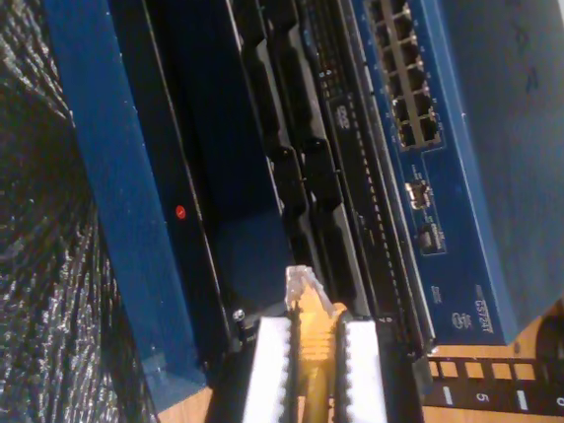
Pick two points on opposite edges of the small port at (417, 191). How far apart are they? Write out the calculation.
Actual size ≈ 1.5 cm
Endpoints: (416, 182), (421, 208)
Size in the image = √((421 - 416)² + (208 - 182)²) = 26 px
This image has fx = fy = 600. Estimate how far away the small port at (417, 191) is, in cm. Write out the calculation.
Distance = focal length × actual size / size in the image = 600 × 1.5 / 26 = 34.6 cm
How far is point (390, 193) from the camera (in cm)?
34.6
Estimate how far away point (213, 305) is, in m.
0.472
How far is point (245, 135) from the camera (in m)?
0.415
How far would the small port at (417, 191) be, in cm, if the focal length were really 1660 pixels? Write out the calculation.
Distance = focal length × actual size / size in the image = 1660 × 1.5 / 26 = 95.8 cm
